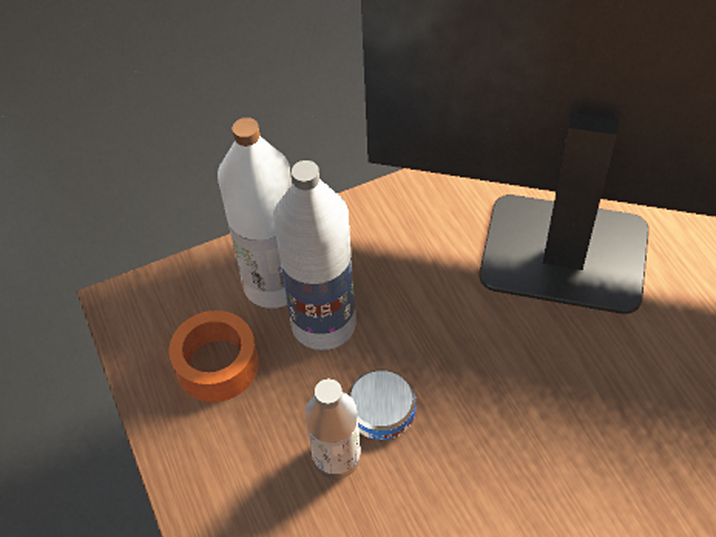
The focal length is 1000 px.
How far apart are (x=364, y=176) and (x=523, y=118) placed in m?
1.122

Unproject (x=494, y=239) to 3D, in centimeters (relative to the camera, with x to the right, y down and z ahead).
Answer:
(19.2, -4.0, 141.0)

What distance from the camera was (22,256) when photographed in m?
2.214

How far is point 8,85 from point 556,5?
1848 millimetres

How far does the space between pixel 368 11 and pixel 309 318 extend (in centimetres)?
38.7

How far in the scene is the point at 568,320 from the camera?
52.79 inches

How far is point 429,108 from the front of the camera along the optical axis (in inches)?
48.44

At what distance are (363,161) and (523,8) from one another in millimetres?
1277

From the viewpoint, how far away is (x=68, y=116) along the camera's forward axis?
8.076 ft

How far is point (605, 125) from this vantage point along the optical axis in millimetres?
1164

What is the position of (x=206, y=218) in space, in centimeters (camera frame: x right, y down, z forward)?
(-34.4, -11.3, 225.8)

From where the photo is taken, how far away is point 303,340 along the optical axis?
1.324 m

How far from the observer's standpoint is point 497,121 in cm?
122.0

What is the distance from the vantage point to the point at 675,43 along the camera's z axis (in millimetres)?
1065

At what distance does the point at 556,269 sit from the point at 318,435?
0.442m

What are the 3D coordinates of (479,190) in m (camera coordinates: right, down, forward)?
(0.178, -0.115, 1.476)

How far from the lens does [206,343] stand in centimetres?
134.0
